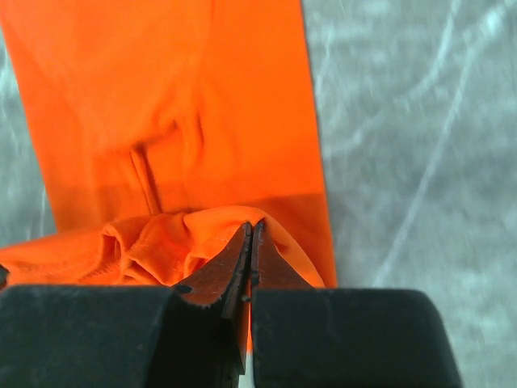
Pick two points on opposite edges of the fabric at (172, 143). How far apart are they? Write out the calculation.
True size ≈ 23.5 cm
Endpoints: (33, 143), (317, 143)
Size in the image = 317 - 33 = 284 px
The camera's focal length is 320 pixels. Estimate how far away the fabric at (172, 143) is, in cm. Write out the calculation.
Depth = focal length * true size / size in the image = 320 * 23.5 / 284 = 26.5 cm
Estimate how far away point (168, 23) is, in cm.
23.0
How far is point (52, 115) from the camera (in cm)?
25.6
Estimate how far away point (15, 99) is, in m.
0.26
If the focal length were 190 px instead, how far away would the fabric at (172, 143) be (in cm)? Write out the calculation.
Depth = focal length * true size / size in the image = 190 * 23.5 / 284 = 15.7 cm
